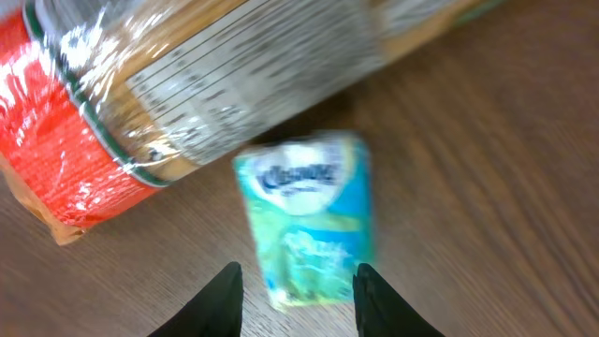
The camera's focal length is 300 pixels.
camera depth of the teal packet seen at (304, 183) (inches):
5
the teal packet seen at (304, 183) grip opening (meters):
0.05
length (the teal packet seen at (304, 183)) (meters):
0.07
